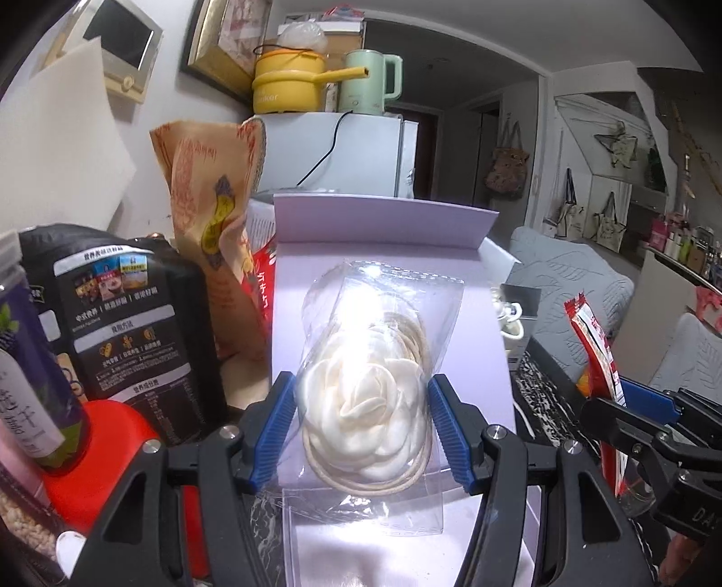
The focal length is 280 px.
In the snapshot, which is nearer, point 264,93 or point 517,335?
point 517,335

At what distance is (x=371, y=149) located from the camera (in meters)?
0.748

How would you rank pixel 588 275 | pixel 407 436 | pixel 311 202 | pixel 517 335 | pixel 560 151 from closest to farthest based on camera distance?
pixel 407 436
pixel 311 202
pixel 517 335
pixel 588 275
pixel 560 151

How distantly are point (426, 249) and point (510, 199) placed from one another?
2079 mm

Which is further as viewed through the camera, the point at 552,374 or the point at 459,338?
the point at 552,374

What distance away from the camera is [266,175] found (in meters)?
0.754

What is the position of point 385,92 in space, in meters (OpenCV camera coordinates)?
(0.082, -0.686, 0.697)

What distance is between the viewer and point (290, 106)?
644mm

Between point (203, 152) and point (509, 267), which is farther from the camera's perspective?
point (509, 267)

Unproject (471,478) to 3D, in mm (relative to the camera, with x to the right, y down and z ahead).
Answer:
(31, 49, 62)

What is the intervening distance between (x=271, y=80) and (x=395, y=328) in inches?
33.09

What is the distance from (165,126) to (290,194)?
14.4cm

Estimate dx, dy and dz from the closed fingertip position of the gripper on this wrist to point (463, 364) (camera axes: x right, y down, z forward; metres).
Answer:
(0.097, 0.020, 0.112)

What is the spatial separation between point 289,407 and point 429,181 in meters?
3.935

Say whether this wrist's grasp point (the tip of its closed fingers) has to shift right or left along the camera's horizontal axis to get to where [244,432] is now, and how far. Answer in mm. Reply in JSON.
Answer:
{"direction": "left", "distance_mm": 36}

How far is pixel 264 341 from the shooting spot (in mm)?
241

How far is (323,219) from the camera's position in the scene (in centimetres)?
24.7

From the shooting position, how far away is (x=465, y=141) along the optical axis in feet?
8.842

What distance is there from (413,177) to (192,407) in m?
0.845

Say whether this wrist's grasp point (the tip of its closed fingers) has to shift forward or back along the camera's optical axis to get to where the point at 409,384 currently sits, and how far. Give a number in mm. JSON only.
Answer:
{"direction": "back", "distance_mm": 21}

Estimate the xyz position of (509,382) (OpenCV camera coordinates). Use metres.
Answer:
(0.151, 0.077, 0.243)

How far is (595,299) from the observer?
1.521 ft

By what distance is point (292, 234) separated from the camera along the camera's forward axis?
0.255 metres

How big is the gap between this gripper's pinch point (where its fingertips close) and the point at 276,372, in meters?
0.109

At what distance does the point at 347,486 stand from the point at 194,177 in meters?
0.203

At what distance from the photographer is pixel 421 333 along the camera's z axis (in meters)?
0.127

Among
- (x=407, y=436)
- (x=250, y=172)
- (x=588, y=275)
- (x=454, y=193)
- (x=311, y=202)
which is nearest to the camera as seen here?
(x=407, y=436)
